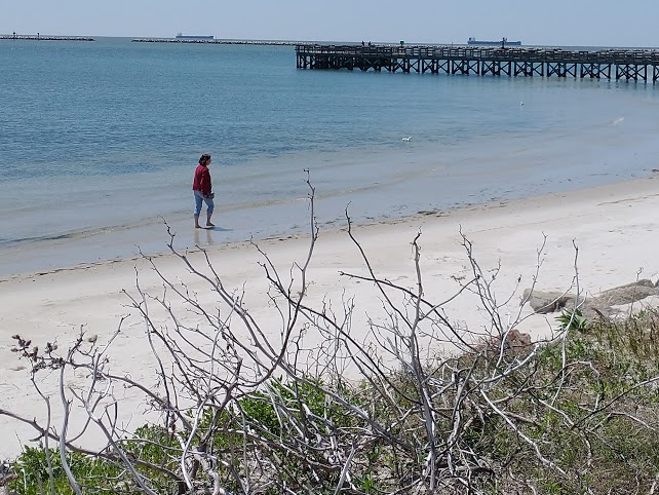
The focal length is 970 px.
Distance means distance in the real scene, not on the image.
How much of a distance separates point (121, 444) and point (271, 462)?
0.88m

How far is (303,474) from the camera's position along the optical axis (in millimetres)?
5400

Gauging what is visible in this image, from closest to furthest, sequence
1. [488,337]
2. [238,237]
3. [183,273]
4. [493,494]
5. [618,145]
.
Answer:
[493,494]
[488,337]
[183,273]
[238,237]
[618,145]

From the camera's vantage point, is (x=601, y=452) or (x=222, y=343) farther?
(x=222, y=343)

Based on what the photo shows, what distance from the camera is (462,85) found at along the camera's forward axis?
256 feet

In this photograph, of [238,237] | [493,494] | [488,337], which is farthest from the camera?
[238,237]

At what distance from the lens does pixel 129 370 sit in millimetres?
9875

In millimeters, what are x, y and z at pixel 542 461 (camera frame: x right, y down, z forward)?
(1129, 1116, 5179)

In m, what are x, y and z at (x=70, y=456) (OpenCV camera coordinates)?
(-1.54, 1.24, 6.45)

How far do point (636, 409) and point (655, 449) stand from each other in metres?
0.65

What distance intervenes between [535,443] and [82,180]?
2334 cm

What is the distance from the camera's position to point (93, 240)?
756 inches

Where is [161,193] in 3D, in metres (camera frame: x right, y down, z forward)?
(-4.02, -1.38, 24.62)

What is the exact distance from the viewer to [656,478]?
5227 mm

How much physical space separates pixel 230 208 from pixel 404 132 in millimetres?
18229

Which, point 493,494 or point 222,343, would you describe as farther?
point 222,343

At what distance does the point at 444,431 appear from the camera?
562 centimetres

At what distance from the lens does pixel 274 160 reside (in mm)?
30581

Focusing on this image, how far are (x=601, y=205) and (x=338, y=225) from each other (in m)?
5.65

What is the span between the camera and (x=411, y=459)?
17.4 feet

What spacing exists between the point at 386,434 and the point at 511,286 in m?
7.20

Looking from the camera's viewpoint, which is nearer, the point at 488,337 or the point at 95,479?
the point at 95,479

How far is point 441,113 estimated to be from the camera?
49.7 metres
